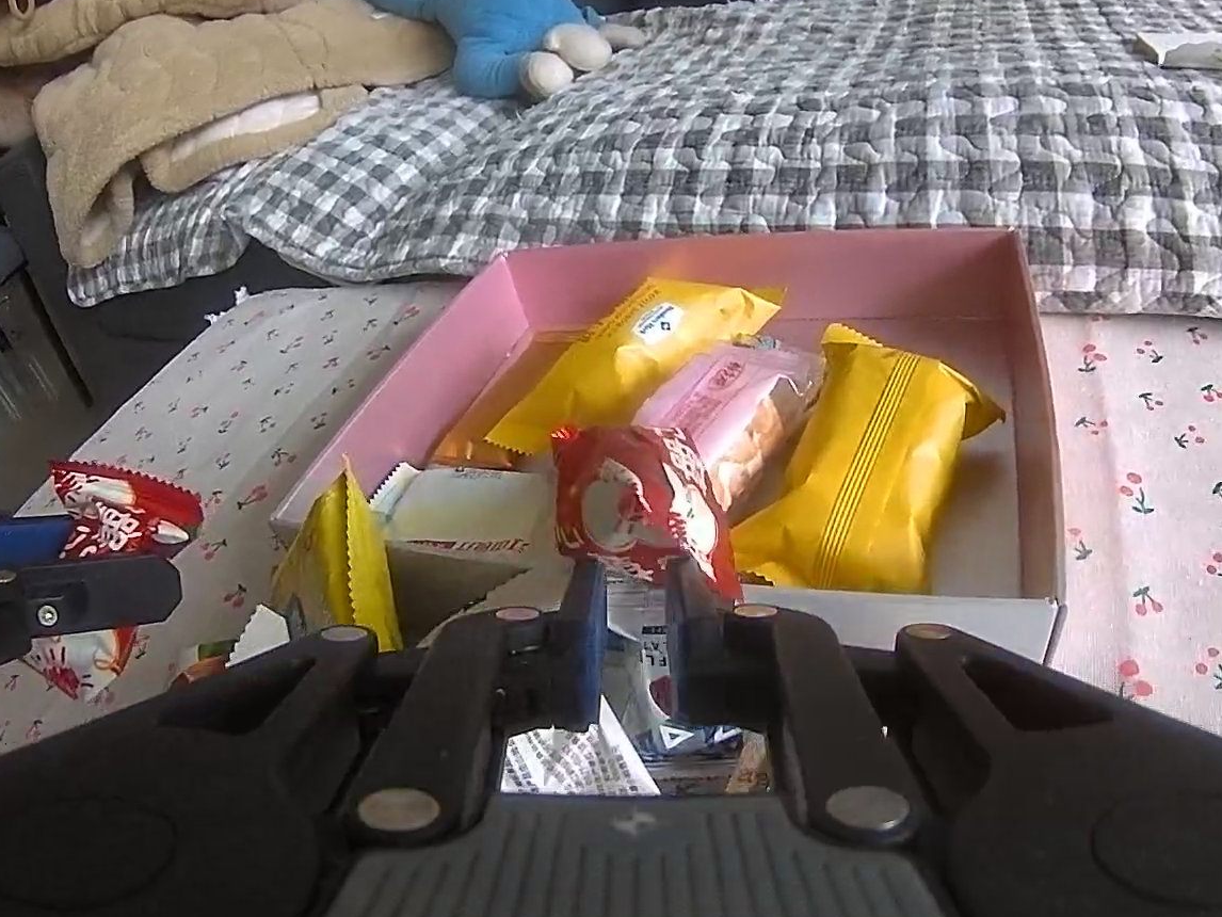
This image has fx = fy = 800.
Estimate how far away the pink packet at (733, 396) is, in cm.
27.1
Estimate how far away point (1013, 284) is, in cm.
29.3
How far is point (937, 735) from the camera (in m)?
0.072
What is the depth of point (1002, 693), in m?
0.076
